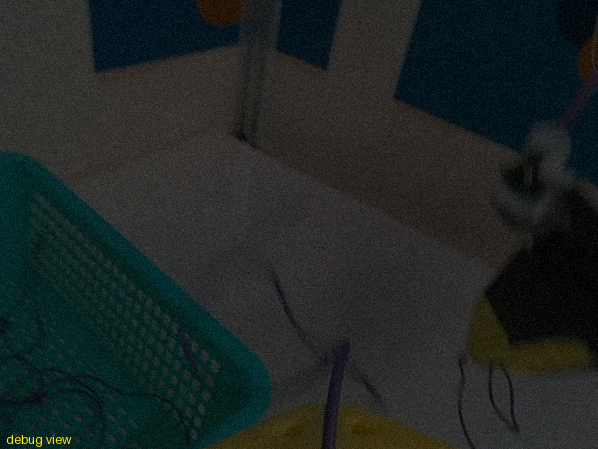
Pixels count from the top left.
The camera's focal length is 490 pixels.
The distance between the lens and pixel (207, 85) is 73.2 cm.
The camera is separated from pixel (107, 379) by 38.7 cm.
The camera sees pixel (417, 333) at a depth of 49.2 cm.
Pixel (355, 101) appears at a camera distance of 71.3 cm.
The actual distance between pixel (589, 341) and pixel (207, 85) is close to 63.2 cm.
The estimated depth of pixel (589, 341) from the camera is 22.7 cm.
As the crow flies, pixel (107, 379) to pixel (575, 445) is 40.7 cm.
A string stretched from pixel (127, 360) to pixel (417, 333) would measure 28.0 cm.
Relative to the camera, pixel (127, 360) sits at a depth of 38.3 cm.
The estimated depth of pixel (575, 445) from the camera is 40.9 cm.
